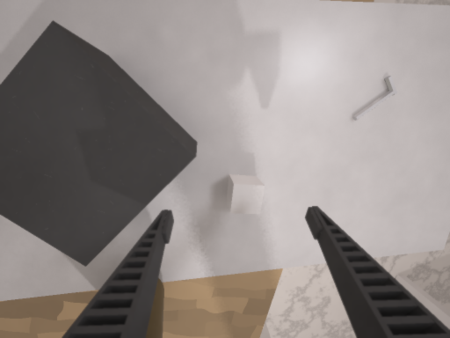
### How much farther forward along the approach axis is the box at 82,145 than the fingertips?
1.6 cm

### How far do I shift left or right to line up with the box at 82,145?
left 8.8 cm

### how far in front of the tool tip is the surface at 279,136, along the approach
8.6 cm

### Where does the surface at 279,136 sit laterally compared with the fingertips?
right 4.4 cm

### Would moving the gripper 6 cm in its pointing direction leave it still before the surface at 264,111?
yes

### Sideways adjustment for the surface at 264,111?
right 2.8 cm

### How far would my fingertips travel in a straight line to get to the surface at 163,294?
15.1 cm

